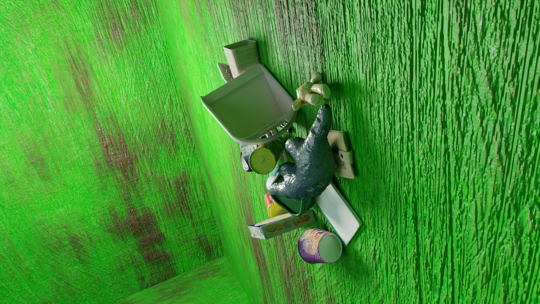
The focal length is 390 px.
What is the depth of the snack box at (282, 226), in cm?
127.4
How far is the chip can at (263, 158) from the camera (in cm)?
108.5
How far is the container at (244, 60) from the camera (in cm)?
123.5
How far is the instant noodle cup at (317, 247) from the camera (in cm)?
111.5
